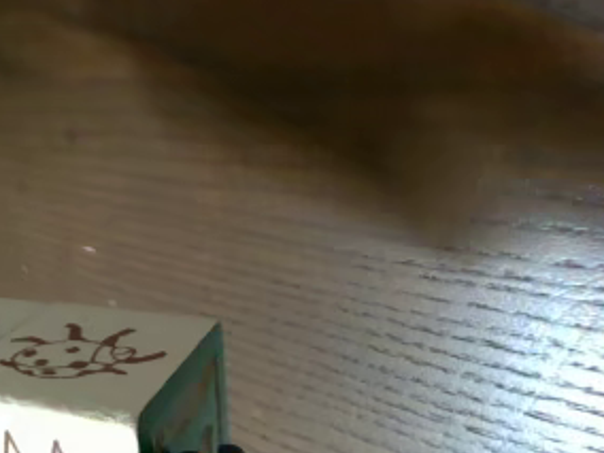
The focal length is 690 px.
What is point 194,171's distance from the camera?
170mm

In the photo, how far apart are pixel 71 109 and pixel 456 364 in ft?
0.413

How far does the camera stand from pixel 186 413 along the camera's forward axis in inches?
3.74

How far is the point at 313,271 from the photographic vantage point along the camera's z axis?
0.155m

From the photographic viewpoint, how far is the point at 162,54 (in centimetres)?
16.6

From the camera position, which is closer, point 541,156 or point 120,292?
point 541,156

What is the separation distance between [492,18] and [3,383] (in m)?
0.095

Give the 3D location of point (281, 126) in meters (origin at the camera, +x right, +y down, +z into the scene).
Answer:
(-0.005, -0.021, 0.151)

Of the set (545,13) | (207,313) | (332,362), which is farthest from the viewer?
(207,313)

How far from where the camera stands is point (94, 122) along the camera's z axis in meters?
0.189

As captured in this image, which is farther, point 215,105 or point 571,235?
point 215,105

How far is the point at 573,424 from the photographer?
12.9 centimetres

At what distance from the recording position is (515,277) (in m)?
0.129

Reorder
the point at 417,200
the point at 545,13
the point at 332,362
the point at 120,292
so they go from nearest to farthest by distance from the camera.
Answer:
the point at 545,13
the point at 417,200
the point at 332,362
the point at 120,292

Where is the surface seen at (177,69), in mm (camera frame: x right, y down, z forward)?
(-30, -38, 164)

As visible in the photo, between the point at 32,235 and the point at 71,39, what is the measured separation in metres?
0.072

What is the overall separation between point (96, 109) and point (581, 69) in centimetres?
12.3

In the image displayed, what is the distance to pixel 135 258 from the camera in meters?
0.192

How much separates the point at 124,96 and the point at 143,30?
0.019 metres

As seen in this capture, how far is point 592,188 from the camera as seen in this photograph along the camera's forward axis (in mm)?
117

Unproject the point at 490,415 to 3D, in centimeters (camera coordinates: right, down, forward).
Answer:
(3.5, 3.6, 13.8)

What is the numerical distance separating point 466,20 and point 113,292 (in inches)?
5.08
